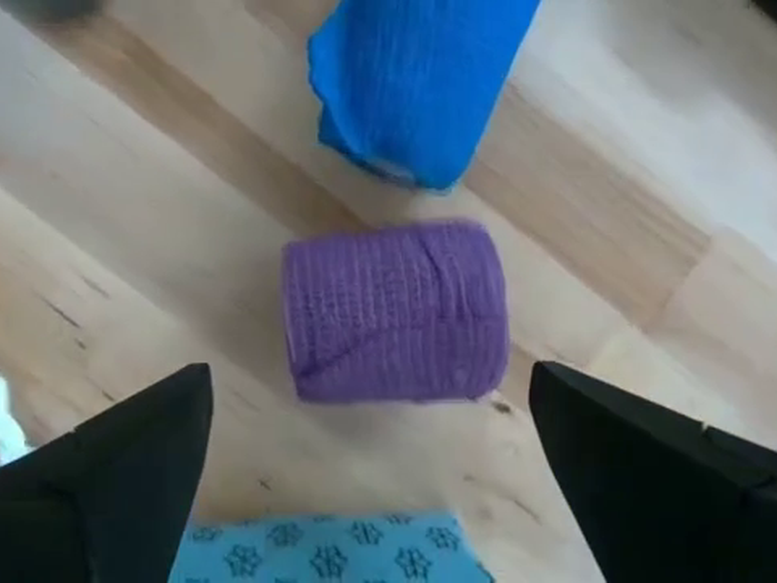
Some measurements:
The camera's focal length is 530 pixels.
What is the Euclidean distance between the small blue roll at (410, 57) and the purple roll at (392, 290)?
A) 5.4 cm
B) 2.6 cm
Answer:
A) 5.4 cm
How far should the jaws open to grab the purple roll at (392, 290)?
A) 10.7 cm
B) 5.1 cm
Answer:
B) 5.1 cm
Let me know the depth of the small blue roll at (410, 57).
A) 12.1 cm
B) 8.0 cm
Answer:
A) 12.1 cm
